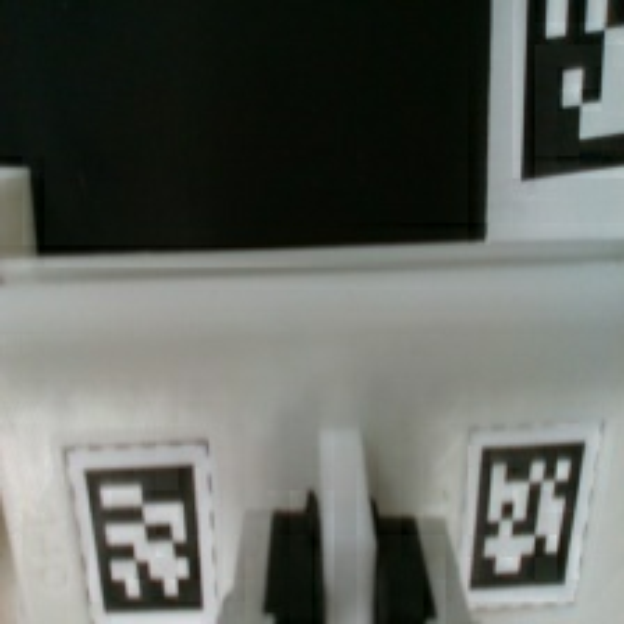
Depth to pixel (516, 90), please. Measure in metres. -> 0.137
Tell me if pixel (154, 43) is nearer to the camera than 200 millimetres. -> yes
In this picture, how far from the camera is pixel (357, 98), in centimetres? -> 13.5
